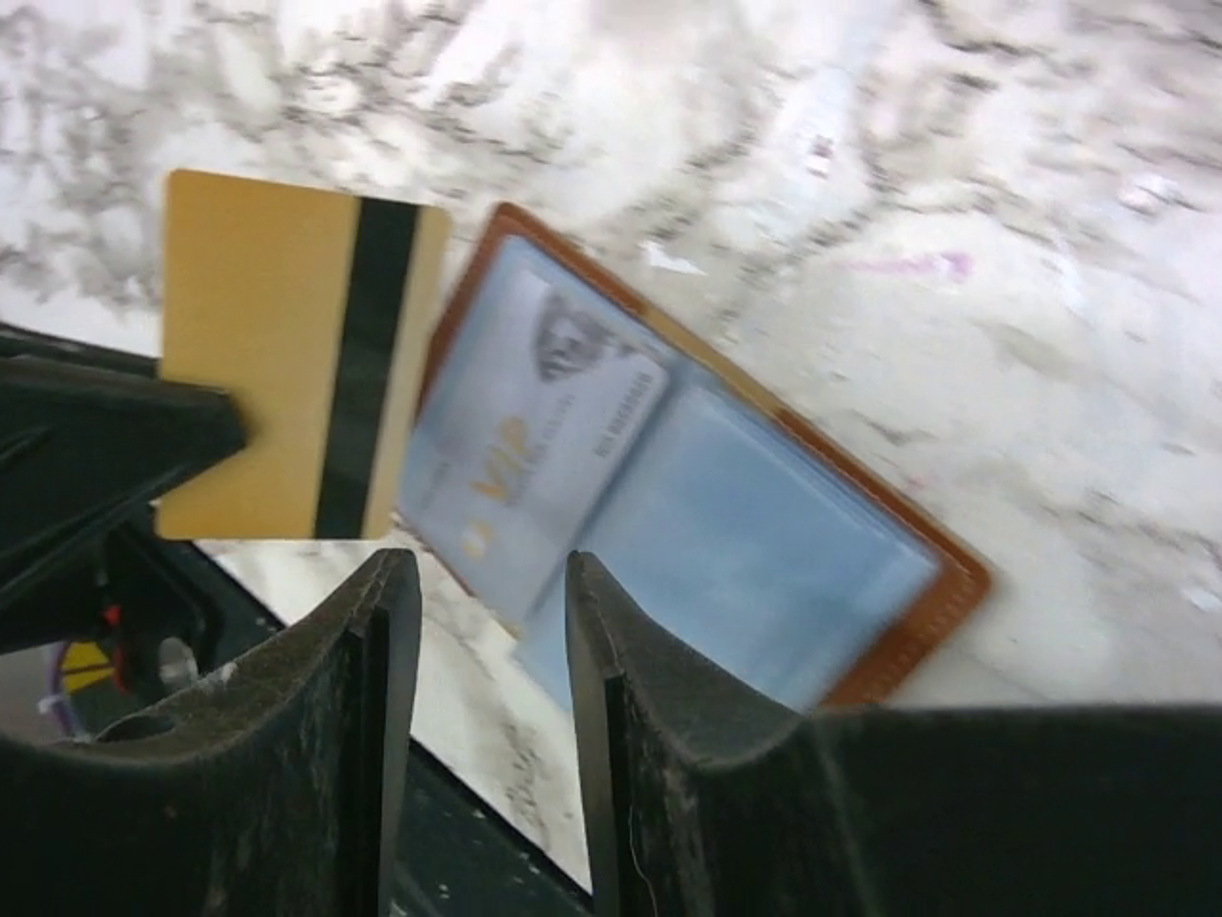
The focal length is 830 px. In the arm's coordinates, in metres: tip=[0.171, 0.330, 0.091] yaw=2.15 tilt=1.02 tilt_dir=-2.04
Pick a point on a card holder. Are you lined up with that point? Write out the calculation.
Card holder: pixel (606, 444)
Spot straight below the gripper: (673, 529)
Gap right in the picture ≈ -0.019 m
Gap up in the picture ≈ 0.021 m
Picture right, in the arm's axes = (cos(yaw), sin(yaw)) = (cos(2.15), sin(2.15)) = (-0.547, 0.837)
Picture up, in the arm's axes = (-sin(yaw), cos(yaw)) = (-0.837, -0.547)
Move = gap right · picture right + gap up · picture up = -0.019 · (-0.547, 0.837) + 0.021 · (-0.837, -0.547) = (-0.007, -0.027) m
Target = tip + move = (0.171, 0.330) + (-0.007, -0.027) = (0.164, 0.303) m
Distance to move = √((-0.007)² + (-0.027)²) = 0.028 m
Lined up (within 0.02 m)? 0.028 ≥ 0.02, so no
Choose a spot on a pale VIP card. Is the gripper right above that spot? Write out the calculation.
Pale VIP card: pixel (545, 402)
Spot straight below the gripper: (673, 529)
Gap right in the picture ≈ -0.038 m
Gap up in the picture ≈ 0.032 m
Picture right, in the arm's axes = (cos(yaw), sin(yaw)) = (cos(2.15), sin(2.15)) = (-0.547, 0.837)
Picture up, in the arm's axes = (-sin(yaw), cos(yaw)) = (-0.837, -0.547)
Move = gap right · picture right + gap up · picture up = -0.038 · (-0.547, 0.837) + 0.032 · (-0.837, -0.547) = (-0.006, -0.049) m
Target = tip + move = (0.171, 0.330) + (-0.006, -0.049) = (0.165, 0.281) m
Distance to move = √((-0.006)² + (-0.049)²) = 0.049 m
Lined up (within 0.02 m)? 0.049 ≥ 0.02, so no
